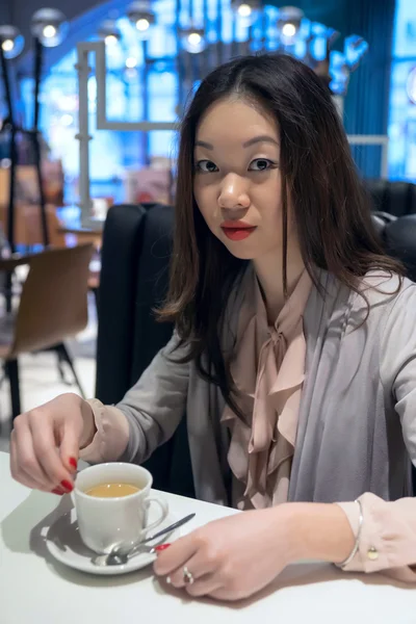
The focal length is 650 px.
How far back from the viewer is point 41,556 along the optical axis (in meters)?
0.71

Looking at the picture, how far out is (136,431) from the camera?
1.06m

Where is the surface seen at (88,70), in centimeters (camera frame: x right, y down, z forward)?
(-37, -75, 202)

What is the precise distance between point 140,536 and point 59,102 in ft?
32.7

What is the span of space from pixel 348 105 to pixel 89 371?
4664mm

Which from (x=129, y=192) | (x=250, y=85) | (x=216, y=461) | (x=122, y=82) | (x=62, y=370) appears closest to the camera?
(x=250, y=85)

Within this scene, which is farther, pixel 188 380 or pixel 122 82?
pixel 122 82

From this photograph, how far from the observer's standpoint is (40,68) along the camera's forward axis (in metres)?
3.42

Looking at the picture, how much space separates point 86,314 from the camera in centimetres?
280

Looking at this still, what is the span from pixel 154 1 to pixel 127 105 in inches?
57.5

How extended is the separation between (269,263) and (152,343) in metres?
0.42

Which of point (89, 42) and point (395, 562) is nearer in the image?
point (395, 562)

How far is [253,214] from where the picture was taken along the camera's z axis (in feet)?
2.97

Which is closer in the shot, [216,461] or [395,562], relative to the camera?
[395,562]

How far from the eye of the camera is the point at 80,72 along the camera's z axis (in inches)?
79.7

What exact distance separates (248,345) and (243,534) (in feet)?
1.52

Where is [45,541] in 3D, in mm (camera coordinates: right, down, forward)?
(-185, 261, 741)

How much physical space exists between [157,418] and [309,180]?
48cm

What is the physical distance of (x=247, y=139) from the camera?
0.89m

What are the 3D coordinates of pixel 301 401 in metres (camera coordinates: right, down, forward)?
(0.14, 0.14, 1.00)

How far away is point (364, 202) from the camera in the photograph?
1034 millimetres

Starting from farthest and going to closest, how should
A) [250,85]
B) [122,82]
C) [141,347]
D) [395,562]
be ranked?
[122,82], [141,347], [250,85], [395,562]

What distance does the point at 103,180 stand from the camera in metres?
10.1
